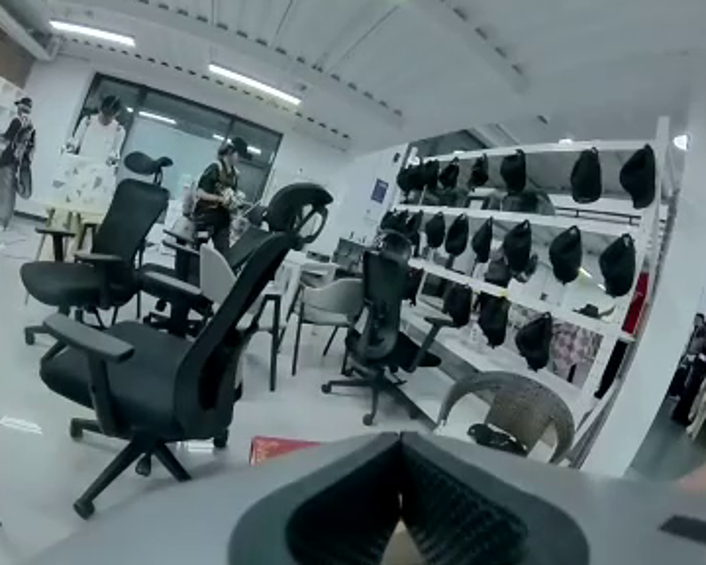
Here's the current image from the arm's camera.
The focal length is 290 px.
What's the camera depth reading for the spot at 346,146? about 4.92 meters
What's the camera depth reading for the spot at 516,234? about 1.36 meters
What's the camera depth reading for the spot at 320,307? about 2.03 meters
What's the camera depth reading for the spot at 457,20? about 1.68 meters
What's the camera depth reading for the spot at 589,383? about 0.95 meters
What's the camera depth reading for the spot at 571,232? about 1.11 meters
